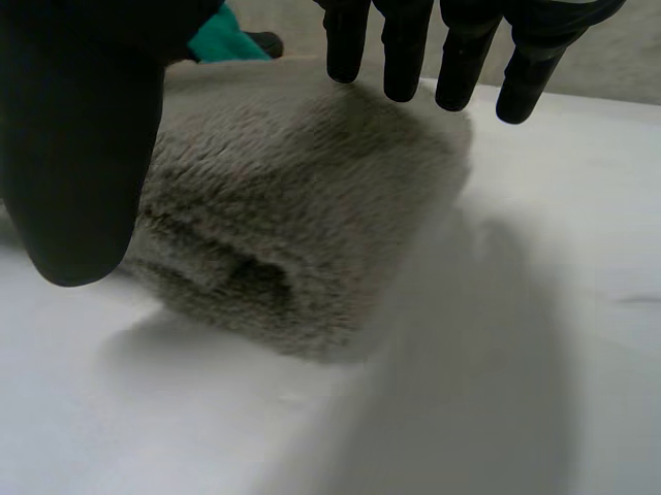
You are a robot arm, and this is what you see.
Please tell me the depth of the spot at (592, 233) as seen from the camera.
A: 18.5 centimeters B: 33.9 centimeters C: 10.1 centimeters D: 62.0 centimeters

A

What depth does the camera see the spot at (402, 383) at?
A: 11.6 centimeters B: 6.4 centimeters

A

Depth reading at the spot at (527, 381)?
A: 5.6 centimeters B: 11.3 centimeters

B

